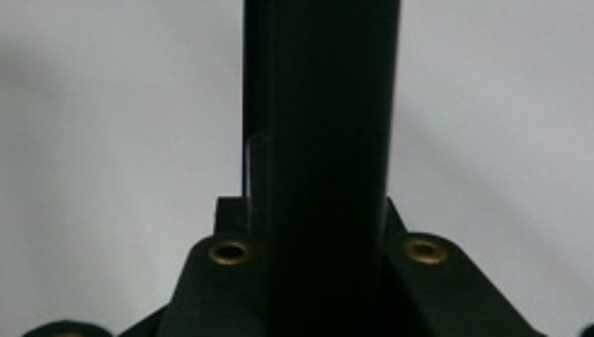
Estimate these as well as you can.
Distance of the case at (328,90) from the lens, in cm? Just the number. 5.5
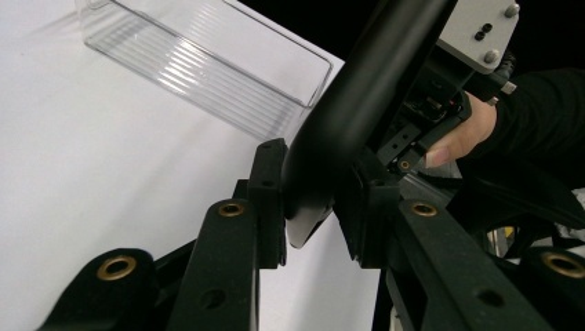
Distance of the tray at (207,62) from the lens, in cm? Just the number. 37.7
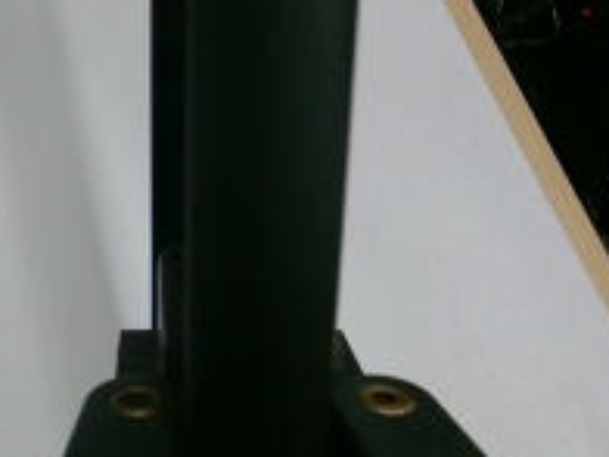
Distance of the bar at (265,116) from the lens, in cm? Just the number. 5.4
